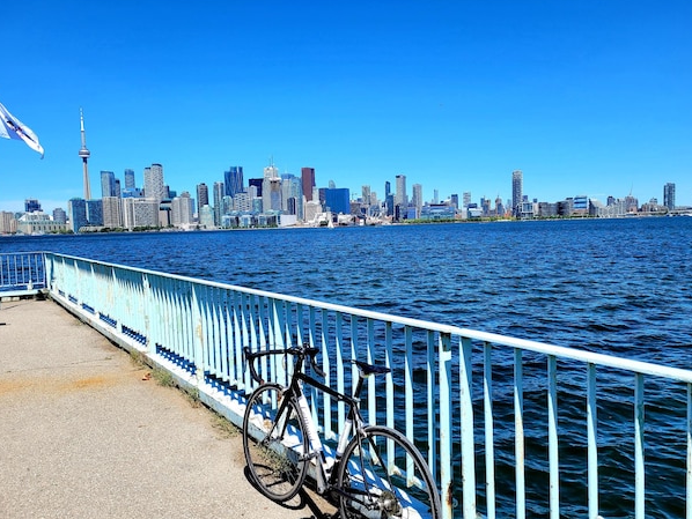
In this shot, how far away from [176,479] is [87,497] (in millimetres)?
692

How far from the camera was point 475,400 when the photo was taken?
1103 cm

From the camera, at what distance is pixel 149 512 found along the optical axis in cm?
438

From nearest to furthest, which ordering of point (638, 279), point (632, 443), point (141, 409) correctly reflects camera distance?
point (141, 409) → point (632, 443) → point (638, 279)

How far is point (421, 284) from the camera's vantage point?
32.0m

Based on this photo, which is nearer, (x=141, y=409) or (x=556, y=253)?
(x=141, y=409)

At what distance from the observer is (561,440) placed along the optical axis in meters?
9.29

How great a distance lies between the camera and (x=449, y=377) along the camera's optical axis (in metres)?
3.72

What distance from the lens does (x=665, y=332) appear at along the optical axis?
700 inches

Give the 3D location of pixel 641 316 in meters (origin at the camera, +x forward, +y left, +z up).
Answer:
(20.82, -10.59, -2.04)

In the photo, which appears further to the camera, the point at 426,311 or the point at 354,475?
the point at 426,311

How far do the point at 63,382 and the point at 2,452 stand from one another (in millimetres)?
2550

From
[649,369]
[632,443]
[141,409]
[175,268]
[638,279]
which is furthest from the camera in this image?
[175,268]

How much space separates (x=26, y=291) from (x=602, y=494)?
1648 cm

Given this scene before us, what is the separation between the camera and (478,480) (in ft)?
26.7

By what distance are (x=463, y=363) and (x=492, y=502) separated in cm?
90

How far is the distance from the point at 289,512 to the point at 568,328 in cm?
1622

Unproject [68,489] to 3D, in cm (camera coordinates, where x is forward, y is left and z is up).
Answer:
(478, 228, -189)

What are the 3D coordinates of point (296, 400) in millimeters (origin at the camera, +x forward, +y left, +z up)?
(4552, 385, -1105)

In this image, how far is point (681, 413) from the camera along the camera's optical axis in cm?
1018

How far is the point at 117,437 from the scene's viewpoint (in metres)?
5.95

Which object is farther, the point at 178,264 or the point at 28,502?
the point at 178,264

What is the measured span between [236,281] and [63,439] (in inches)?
1265
